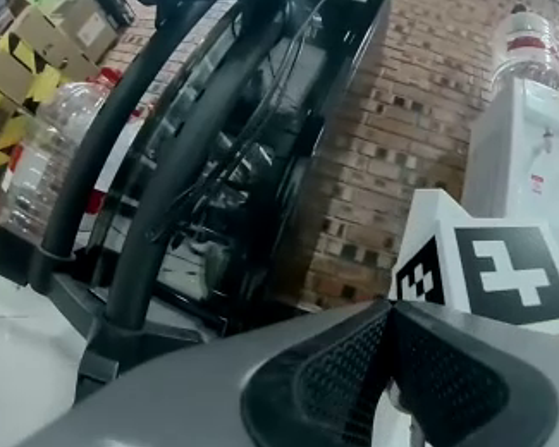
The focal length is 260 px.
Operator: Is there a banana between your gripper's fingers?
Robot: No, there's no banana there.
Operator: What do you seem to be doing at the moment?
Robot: Possibly gripping or reaching for the white object with markers, though it's unclear.
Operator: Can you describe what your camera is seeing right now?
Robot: I see my dark gripper fingers near a white object with black-and-white square markers, with black tubular bars, clear plastic bottles, cardboard boxes and a brick-patterned surface beyond.
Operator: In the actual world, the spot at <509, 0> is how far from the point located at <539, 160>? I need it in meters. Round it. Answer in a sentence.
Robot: Going straight from the spot at <509, 0> to the point located at <539, 160> covers 1.41 metres.
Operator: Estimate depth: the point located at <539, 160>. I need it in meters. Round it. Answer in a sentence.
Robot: From the look of it, the point located at <539, 160> is 0.37 metres from the camera.
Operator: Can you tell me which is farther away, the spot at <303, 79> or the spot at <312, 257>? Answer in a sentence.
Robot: In this photo, of the spot at <303, 79> and the spot at <312, 257>, the more distant one is the spot at <312, 257>.
